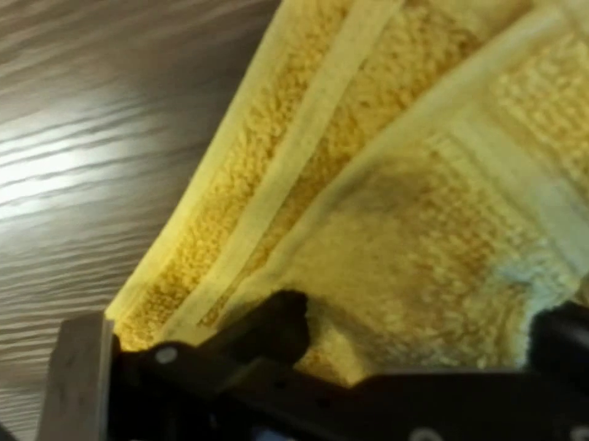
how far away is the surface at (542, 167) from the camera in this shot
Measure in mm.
Depth: 102 mm.

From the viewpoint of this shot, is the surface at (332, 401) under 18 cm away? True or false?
true

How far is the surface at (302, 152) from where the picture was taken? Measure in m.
Around 0.115 m.

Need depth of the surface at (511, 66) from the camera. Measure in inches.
The depth is 3.7 in.

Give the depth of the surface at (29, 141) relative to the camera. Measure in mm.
131 mm.

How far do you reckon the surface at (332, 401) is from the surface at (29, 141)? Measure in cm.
Roughly 11.0 cm in a straight line.

